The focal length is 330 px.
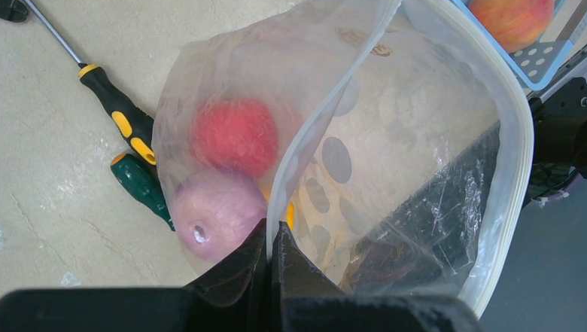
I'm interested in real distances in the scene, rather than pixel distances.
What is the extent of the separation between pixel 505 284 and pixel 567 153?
21.7 cm

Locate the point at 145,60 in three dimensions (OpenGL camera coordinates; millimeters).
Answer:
(-133, 94, -290)

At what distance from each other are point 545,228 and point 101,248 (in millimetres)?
597

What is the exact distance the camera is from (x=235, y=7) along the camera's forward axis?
0.305 meters

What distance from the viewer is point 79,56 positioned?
0.274 m

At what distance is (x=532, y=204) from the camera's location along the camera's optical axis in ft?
1.547

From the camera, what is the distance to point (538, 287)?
51.0cm

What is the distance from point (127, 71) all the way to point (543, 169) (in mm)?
522

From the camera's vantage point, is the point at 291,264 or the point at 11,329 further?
the point at 291,264

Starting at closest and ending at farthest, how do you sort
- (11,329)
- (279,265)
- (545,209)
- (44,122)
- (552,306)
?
1. (11,329)
2. (279,265)
3. (44,122)
4. (545,209)
5. (552,306)

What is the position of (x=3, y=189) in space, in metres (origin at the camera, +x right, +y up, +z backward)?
(-0.249, -0.020, -0.273)

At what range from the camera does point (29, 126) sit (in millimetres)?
271

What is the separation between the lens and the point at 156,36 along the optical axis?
0.949ft

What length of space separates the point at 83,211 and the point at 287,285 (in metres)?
0.293

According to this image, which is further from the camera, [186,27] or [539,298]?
[539,298]

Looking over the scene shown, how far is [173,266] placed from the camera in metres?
0.331

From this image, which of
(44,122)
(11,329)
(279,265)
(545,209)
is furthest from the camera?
(545,209)

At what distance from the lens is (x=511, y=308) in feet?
1.635

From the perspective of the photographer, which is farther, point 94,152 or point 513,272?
point 513,272

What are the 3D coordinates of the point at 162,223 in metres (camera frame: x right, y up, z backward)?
(-0.131, -0.058, -0.320)

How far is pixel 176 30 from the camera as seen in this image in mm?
293

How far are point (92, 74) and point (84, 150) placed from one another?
70 millimetres

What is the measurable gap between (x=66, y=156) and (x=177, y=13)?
16.1cm
